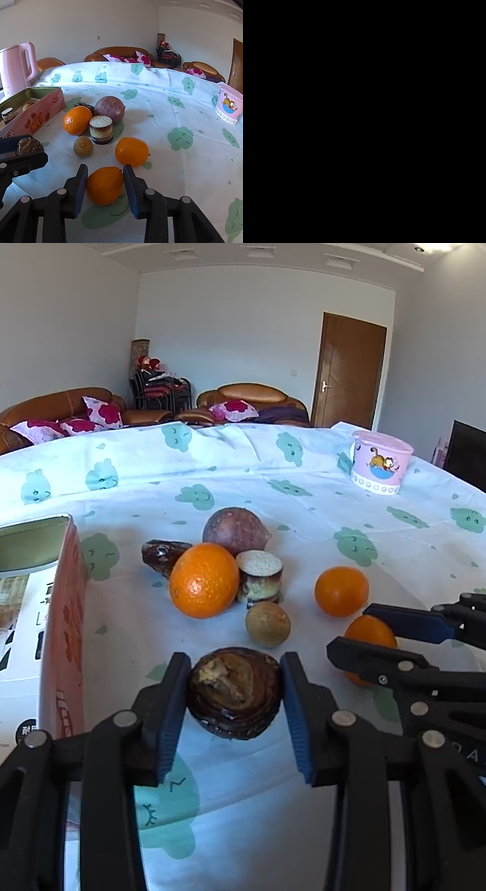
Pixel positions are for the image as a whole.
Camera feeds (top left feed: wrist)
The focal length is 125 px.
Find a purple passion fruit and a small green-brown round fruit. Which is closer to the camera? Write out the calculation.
Purple passion fruit: pixel (109, 107), depth ≈ 18.3 cm
Small green-brown round fruit: pixel (83, 147), depth ≈ 14.9 cm
Depths: 14.9 < 18.3
Closer to the camera: small green-brown round fruit
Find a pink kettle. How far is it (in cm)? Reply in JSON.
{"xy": [17, 67], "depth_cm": 34.8}
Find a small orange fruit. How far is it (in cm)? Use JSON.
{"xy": [104, 185], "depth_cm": 9.9}
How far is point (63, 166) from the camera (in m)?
0.149
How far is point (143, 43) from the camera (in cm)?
279.5
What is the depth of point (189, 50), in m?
2.440
